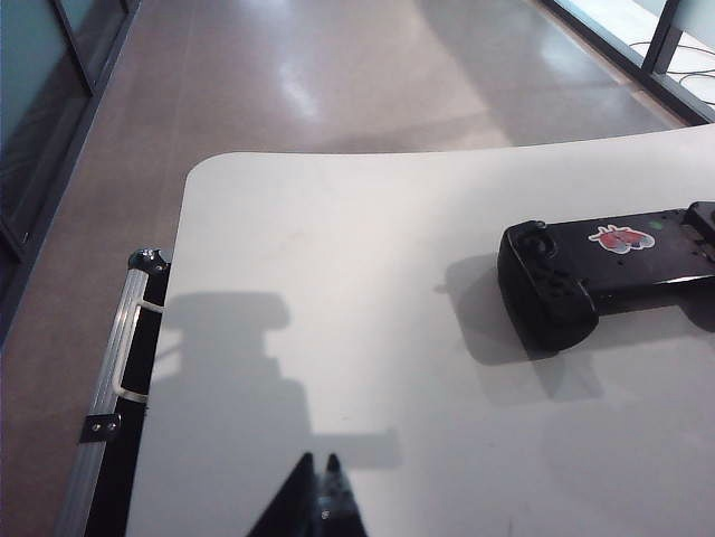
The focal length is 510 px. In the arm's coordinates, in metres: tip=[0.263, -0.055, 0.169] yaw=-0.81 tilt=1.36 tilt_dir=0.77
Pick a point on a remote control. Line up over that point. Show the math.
Remote control: pixel (609, 273)
Where the gripper would land: below the picture
Error right in the picture ≈ 0.181 m
Error up in the picture ≈ 0.241 m
Picture right, in the arm's axes = (cos(yaw), sin(yaw)) = (cos(-0.81), sin(-0.81)) = (0.689, -0.724)
Picture up, in the arm's axes = (-sin(yaw), cos(yaw)) = (0.724, 0.689)
Move = error right × picture right + error up × picture up = 0.181 × (0.689, -0.724) + 0.241 × (0.724, 0.689) = (0.299, 0.035) m
Target = tip + move = (0.263, -0.055) + (0.299, 0.035) = (0.562, -0.020) m
Distance to move = √(0.299² + 0.035²) = 0.301 m
Lined up before the move (within 0.02 m)? 0.301 ≥ 0.02, so no
